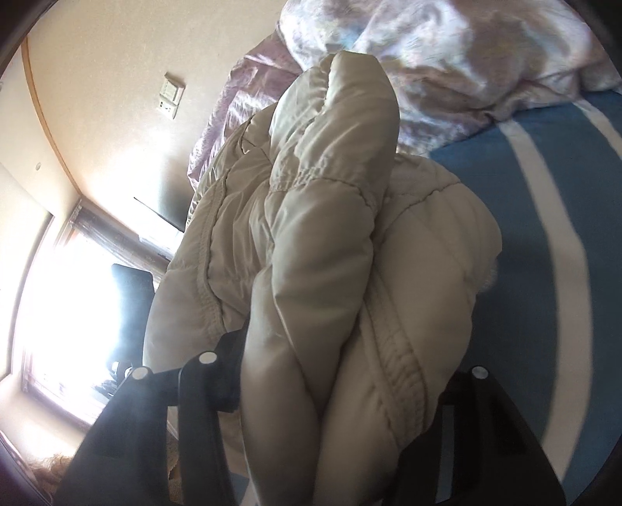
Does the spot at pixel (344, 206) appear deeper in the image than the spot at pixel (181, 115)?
no

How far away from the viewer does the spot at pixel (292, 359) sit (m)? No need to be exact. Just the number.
0.06

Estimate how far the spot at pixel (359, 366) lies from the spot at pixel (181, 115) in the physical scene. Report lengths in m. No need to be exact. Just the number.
0.76

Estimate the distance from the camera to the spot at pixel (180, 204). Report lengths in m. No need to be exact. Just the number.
1.06

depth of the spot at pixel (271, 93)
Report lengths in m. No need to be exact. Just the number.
0.34

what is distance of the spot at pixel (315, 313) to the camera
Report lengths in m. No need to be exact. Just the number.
0.07

